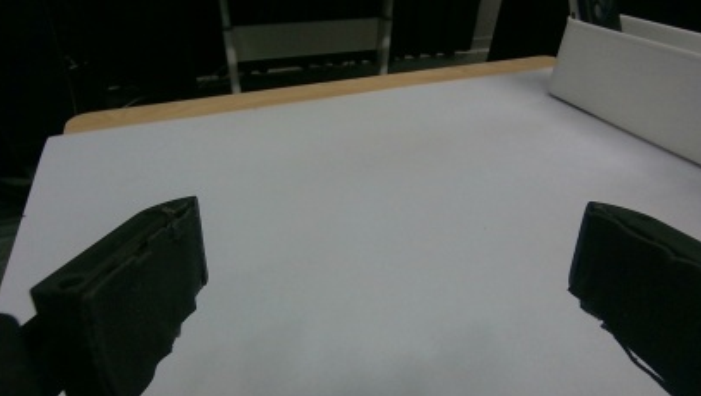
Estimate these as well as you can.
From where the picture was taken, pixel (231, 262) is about 24cm away.
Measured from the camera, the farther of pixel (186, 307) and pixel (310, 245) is pixel (310, 245).
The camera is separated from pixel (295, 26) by 167cm.
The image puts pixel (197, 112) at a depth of 45cm.
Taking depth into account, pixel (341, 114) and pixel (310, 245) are 21cm apart.
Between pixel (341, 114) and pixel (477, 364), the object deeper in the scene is pixel (341, 114).
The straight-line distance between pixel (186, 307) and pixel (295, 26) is 179cm.
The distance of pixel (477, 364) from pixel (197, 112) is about 41cm.
